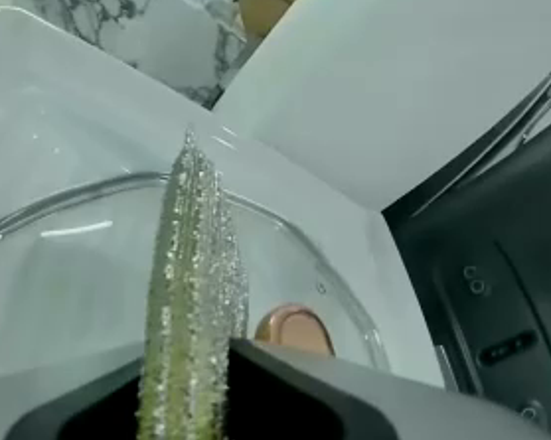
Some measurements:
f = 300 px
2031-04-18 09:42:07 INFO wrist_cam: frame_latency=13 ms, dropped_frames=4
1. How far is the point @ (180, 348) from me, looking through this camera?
~69 millimetres
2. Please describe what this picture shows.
A wet, glistening green object rises from a dark gripper in front of a clear round lid with a copper-coloured knob, with white surfaces, a marbled pattern and a black object around it.
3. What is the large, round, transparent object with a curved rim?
A clear lid
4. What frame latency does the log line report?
13 ms
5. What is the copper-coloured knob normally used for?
Lifting a lid
